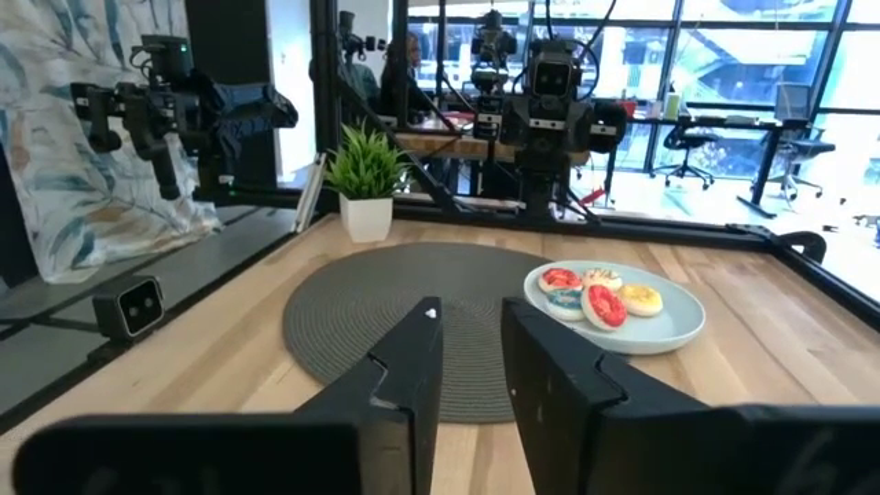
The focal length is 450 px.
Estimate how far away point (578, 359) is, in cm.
7.3
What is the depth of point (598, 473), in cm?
6.1
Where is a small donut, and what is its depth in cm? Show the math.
Location: (557, 279)
Edges: (538, 281), (577, 277)
Size in pixels = sqrt((577 - 538)^2 + (281 - 277)^2) = 39 px
Actual size: about 4.6 cm
Depth = focal length * actual size / size in pixels = 450 * 4.6 / 39 = 53.1 cm
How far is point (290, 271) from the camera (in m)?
0.565
